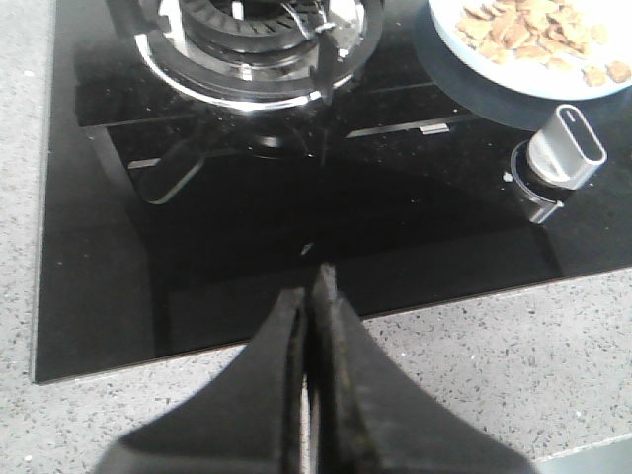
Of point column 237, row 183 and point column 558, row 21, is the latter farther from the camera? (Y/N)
Y

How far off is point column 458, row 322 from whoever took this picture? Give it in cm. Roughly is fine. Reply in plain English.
It's 27cm away.

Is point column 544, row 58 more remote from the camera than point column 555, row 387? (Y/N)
Y

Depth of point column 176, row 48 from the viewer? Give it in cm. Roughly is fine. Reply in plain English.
The camera is 33cm from point column 176, row 48.

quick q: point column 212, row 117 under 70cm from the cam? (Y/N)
Y

